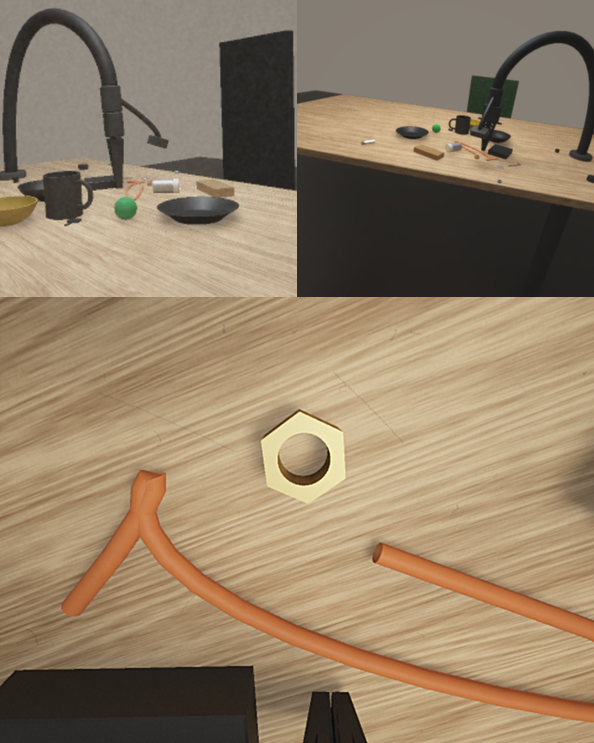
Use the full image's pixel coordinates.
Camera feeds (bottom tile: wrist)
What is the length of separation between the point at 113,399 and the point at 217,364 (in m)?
0.03

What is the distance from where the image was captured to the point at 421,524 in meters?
0.11

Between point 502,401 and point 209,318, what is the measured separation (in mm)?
75

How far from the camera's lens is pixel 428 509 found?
0.10 m

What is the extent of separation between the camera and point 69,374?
0.09 meters

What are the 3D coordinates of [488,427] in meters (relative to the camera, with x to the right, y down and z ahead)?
(0.050, -0.024, 0.096)

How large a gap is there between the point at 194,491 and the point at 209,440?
0.01 m

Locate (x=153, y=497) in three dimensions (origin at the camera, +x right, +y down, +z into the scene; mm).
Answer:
(-37, -6, 96)

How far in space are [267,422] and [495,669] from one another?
0.361 feet

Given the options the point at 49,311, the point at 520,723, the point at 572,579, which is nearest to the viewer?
the point at 49,311

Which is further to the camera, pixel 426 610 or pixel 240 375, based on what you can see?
pixel 426 610

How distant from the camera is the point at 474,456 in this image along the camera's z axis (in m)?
0.10

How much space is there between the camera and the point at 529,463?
100mm

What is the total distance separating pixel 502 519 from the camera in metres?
0.10

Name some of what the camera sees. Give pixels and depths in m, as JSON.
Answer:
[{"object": "nut", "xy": [312, 481], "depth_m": 0.093}]

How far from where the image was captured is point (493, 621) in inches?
4.64

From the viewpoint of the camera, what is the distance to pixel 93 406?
9.4 centimetres

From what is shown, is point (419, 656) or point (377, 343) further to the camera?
point (419, 656)
